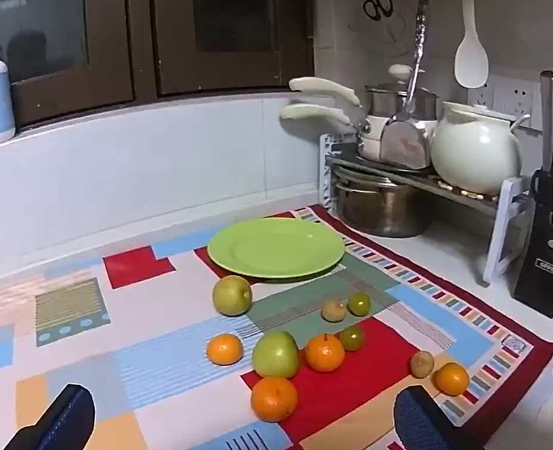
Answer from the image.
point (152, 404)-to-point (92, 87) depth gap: 24 cm
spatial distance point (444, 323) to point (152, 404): 36 cm
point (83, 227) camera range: 54 cm
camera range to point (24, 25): 44 cm
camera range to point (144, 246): 59 cm
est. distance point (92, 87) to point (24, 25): 18 cm
